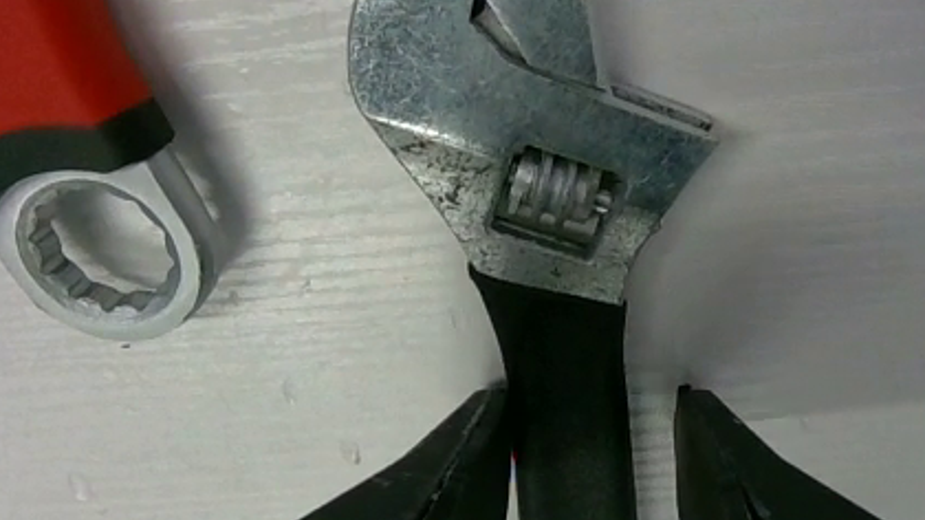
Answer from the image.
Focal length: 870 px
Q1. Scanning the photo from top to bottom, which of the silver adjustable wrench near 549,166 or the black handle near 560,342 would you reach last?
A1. the black handle

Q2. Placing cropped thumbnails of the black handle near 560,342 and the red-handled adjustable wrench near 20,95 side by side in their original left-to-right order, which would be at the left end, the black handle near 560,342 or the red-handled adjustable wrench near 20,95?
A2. the red-handled adjustable wrench

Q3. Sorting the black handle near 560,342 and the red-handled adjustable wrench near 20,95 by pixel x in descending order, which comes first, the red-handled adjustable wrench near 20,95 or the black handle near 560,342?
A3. the black handle

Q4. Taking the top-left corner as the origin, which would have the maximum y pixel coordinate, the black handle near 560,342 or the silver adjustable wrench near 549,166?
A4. the black handle

